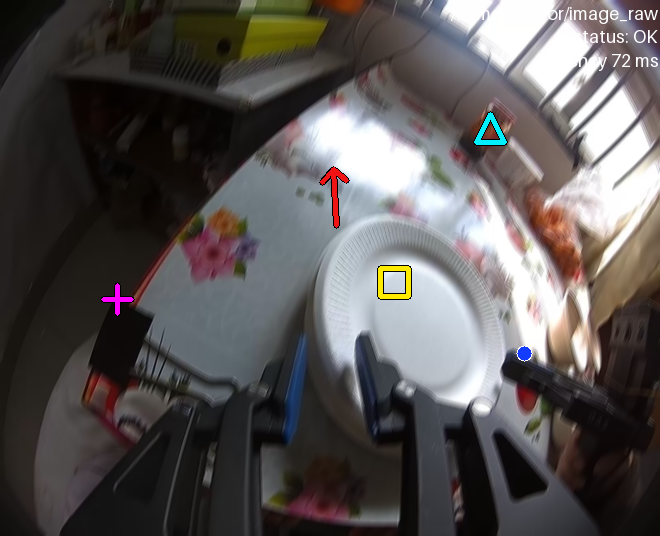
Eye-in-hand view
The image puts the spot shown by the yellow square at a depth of 18.1 centimeters.
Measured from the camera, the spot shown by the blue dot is 22.9 centimeters away.
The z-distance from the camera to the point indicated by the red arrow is 23.2 centimeters.
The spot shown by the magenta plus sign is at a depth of 11.7 centimeters.
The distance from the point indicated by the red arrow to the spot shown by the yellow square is 12.8 centimeters.
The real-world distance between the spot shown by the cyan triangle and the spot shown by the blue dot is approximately 41.8 centimeters.
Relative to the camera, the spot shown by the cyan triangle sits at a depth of 36.1 centimeters.
